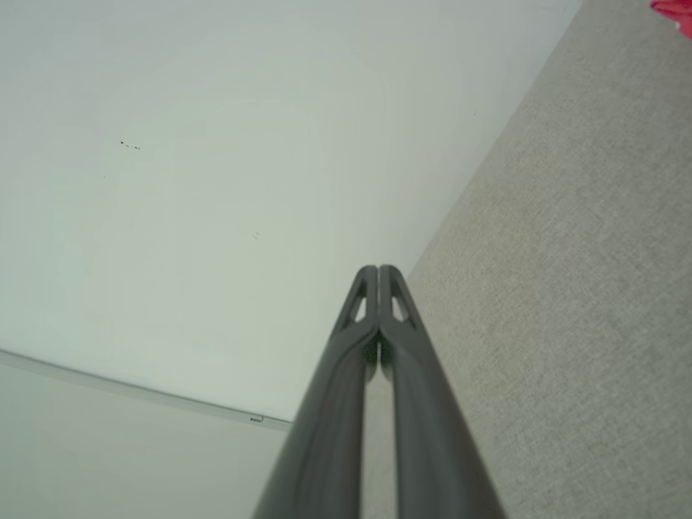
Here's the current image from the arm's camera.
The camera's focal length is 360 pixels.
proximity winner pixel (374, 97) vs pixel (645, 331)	pixel (645, 331)
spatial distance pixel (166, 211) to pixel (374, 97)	465 mm
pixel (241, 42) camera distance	536 mm
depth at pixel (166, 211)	728 mm
